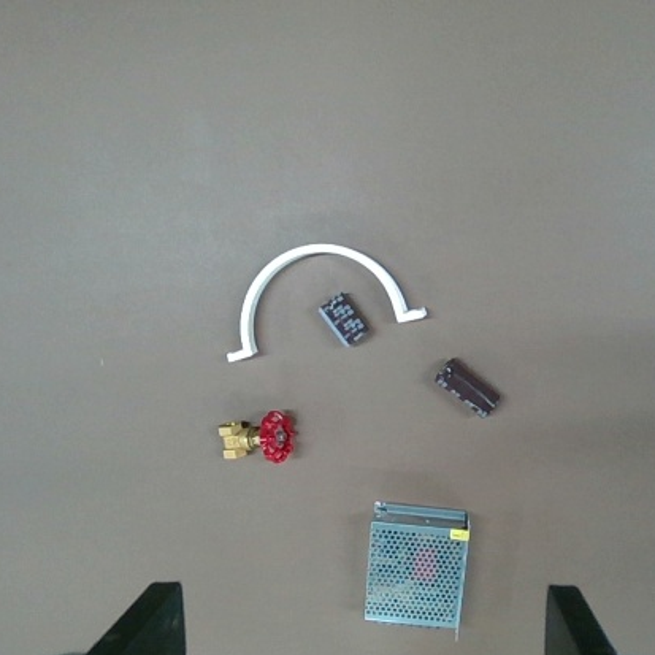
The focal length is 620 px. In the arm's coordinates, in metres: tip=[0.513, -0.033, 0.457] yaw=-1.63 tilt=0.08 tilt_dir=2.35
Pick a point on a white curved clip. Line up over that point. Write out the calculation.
White curved clip: pixel (406, 316)
Going straight down, the gripper lands at: (416, 382)
Offset right in the image: about -0.008 m
Offset up in the image: about 0.068 m
Image right, in the arm's axes = (cos(yaw), sin(yaw)) = (cos(-1.63), sin(-1.63)) = (-0.059, -0.998)
Image up, in the arm's axes = (-sin(yaw), cos(yaw)) = (0.998, -0.059)
Move = offset right * image right + offset up * image up = -0.008 * (-0.059, -0.998) + 0.068 * (0.998, -0.059) = (0.068, 0.004) m
New position = tip + move = (0.513, -0.033) + (0.068, 0.004) = (0.581, -0.029) m
Distance to move = sqrt(0.068^2 + 0.004^2) = 0.068 m
Lined up before the move (within 0.02 m)? 0.068 >= 0.02, so no
